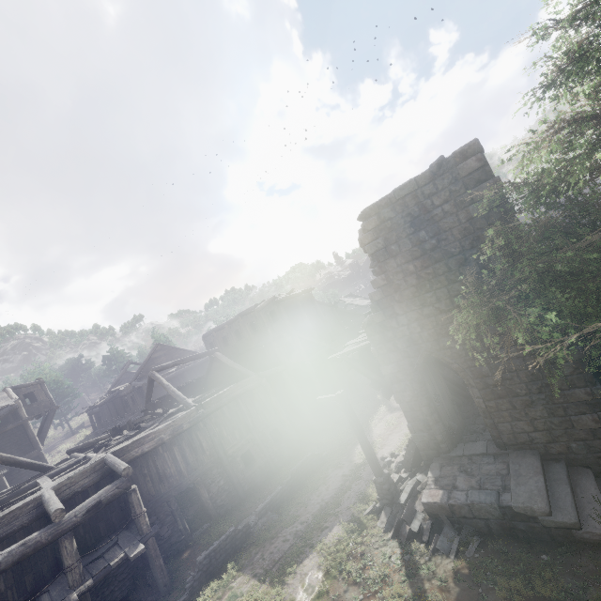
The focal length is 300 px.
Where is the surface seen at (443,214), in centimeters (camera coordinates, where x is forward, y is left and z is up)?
(970, -462, 277)

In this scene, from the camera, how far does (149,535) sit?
12000mm

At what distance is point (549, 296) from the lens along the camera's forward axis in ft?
13.9

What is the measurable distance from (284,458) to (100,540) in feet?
33.0

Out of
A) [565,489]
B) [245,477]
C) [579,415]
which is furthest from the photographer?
[245,477]

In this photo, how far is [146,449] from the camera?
14.8m

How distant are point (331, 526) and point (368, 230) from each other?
11476 mm

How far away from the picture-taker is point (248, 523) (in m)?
13.4

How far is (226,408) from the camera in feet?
60.2

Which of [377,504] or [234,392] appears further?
[234,392]

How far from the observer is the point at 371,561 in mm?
9500

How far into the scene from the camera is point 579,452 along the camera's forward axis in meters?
9.19

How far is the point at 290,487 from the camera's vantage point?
15.6m

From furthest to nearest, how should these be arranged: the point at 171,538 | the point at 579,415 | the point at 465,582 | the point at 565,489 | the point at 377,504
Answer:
the point at 171,538 > the point at 377,504 > the point at 579,415 > the point at 565,489 > the point at 465,582

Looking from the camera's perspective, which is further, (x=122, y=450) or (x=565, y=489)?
(x=122, y=450)

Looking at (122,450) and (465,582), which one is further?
(122,450)

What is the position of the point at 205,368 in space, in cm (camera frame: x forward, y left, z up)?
(3803, 1206, -862)

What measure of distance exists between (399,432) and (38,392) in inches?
1204

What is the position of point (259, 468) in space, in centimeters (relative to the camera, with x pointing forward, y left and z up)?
(1823, 248, -1017)

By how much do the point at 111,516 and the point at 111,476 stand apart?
62.6 inches

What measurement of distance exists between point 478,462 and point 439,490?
1766 millimetres

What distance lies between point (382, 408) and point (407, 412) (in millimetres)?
10249

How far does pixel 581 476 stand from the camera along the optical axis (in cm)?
893
